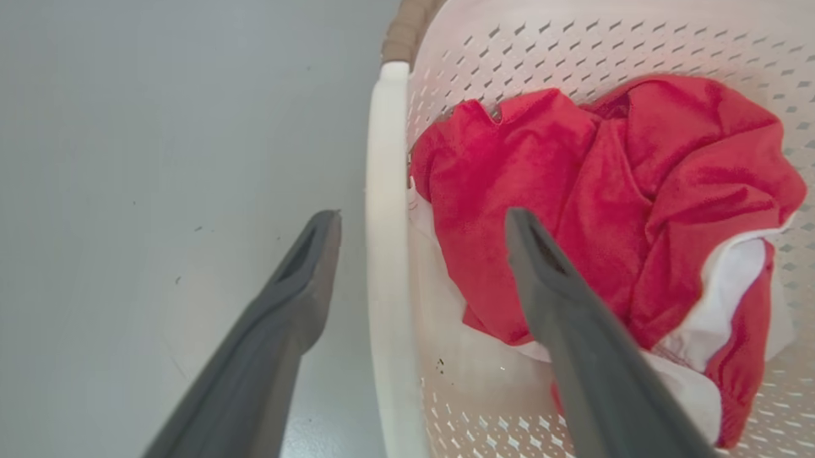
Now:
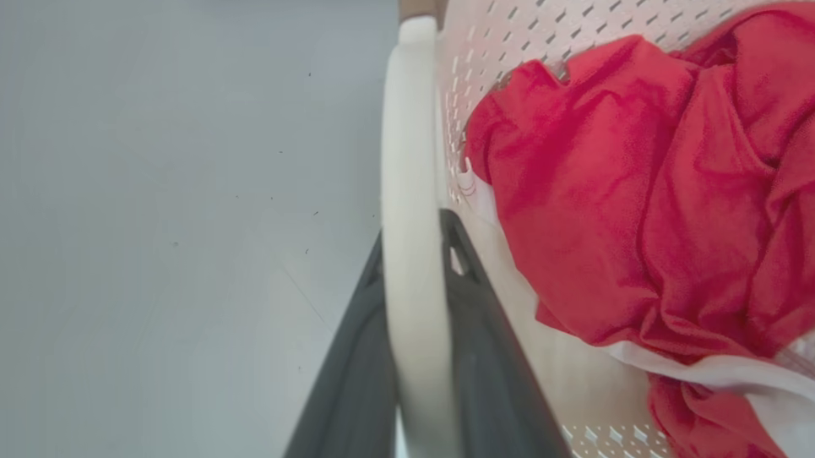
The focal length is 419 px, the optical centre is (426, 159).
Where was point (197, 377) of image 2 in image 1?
[127, 376]
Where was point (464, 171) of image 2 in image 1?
[409, 188]
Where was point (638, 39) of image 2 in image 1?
[556, 92]
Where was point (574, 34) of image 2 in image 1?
[507, 82]
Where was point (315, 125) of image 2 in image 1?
[272, 137]
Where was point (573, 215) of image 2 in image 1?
[498, 232]
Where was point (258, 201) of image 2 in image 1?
[209, 205]
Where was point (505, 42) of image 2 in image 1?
[451, 82]
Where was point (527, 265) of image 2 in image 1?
[457, 274]
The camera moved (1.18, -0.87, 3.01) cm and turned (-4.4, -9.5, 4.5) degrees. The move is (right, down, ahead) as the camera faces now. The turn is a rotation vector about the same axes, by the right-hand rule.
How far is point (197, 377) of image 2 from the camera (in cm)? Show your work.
Match in image 1: (127, 376)
Lens distortion: small
Without the rotation = (127, 376) rotated by (4.4, 9.5, -4.5) degrees = (243, 337)
Disparity in x = 243 - 197 = 46 px
Pixels from centre = 243 - 426 = -183 px
Depth = (focal length · move right - pixels from centre · move ahead) / disparity = (419 · 1.18 - (-183) · 3.01) / 46 = (494.42 - (-550.83)) / 46 = 1045.25 / 46 = 22.7 cm
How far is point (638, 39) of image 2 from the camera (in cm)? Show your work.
Match in image 1: (556, 92)
Lens distortion: small
Without the rotation = (556, 92) rotated by (4.4, 9.5, -4.5) degrees = (632, 39)
Disparity in x = 632 - 638 = -6 px, too small to triangulate
Depth by eye ≈ 20.7 cm
